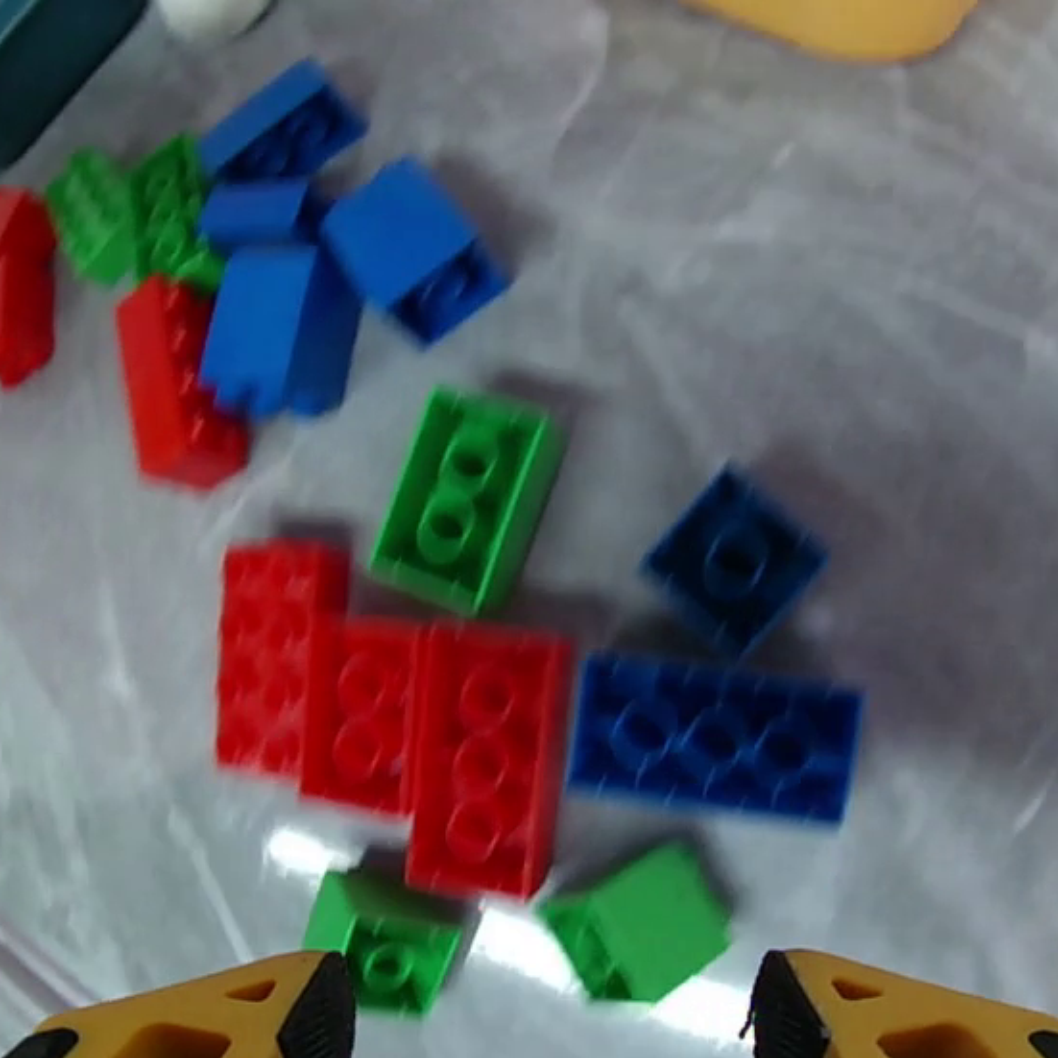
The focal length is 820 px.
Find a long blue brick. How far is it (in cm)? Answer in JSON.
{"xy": [713, 740], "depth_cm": 17.8}
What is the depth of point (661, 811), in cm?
19.8
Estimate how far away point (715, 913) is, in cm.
17.6
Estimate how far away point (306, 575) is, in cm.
20.7
